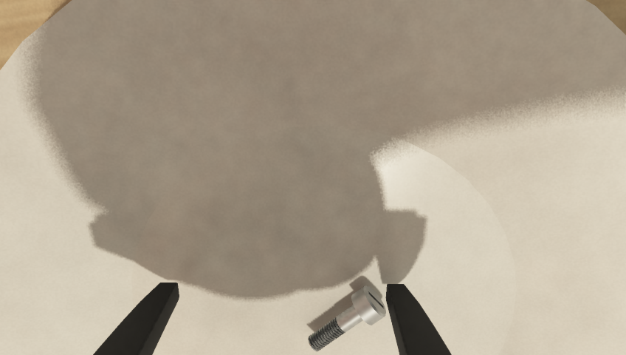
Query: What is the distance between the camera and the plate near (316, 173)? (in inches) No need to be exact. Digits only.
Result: 5
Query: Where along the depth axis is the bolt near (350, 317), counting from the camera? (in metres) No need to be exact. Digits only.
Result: 0.14
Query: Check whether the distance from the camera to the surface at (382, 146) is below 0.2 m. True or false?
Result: true
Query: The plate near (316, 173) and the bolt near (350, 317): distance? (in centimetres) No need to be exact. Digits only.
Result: 5
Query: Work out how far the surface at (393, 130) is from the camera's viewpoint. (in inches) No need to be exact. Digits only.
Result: 5
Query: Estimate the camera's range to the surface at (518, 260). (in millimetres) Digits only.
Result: 138
